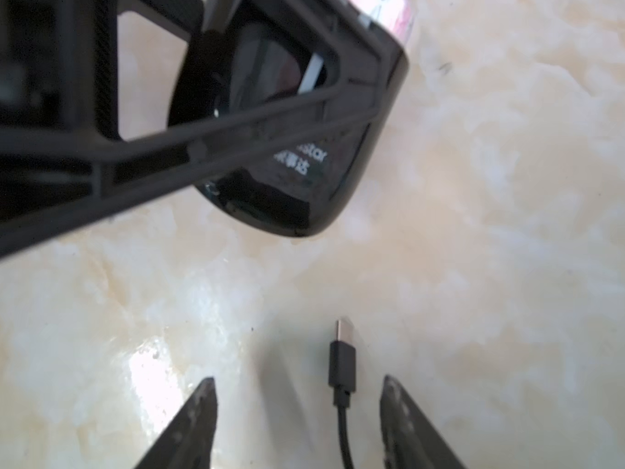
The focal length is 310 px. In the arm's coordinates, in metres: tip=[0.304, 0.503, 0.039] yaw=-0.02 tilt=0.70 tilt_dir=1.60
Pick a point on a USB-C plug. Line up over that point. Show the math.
USB-C plug: pixel (343, 365)
Spot straight below the gripper: (302, 383)
Offset right in the image ≈ 0.015 m
Offset up in the image ≈ 0.006 m
Image right, in the arm's axes = (cos(yaw), sin(yaw)) = (cos(-0.02), sin(-0.02)) = (1.000, -0.020)
Image up, in the arm's axes = (-sin(yaw), cos(yaw)) = (0.020, 1.000)
Move = offset right × image right + offset up × image up = 0.015 × (1.000, -0.020) + 0.006 × (0.020, 1.000) = (0.015, 0.006) m
New position = tip + move = (0.304, 0.503) + (0.015, 0.006) = (0.319, 0.509) m
Distance to move = √(0.015² + 0.006²) = 0.016 m
Lined up before the move (within 0.02 m)? 0.016 < 0.02, so yes
